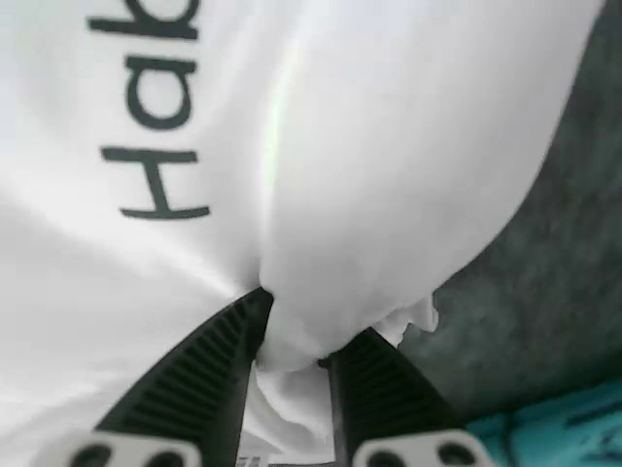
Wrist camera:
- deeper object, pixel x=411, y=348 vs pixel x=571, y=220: pixel x=411, y=348
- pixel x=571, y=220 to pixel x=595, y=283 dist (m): 0.022
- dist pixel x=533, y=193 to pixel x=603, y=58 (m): 0.032
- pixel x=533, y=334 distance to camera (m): 0.129
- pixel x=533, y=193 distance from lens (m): 0.106
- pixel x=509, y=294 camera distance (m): 0.123
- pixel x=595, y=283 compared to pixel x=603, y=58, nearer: pixel x=603, y=58
